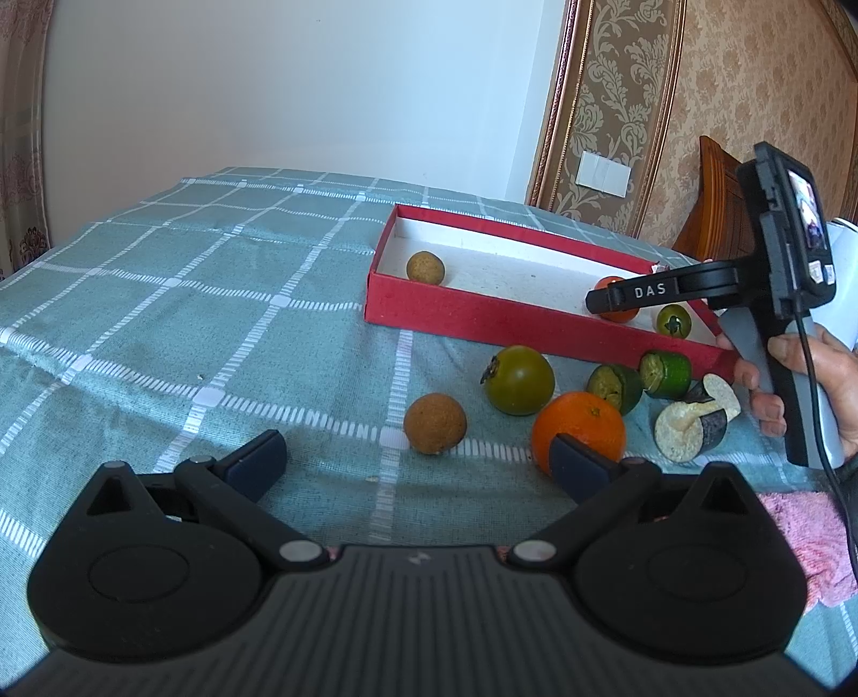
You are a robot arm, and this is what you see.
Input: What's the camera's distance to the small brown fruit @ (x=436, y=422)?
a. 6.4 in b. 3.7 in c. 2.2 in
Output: a
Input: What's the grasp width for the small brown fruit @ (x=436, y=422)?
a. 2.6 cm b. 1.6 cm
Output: a
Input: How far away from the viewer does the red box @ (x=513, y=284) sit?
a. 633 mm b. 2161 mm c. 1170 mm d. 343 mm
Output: d
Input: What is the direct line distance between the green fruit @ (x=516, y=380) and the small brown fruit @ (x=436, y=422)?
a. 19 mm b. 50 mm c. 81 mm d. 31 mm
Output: b
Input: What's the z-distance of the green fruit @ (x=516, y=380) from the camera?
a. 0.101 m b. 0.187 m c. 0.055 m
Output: b
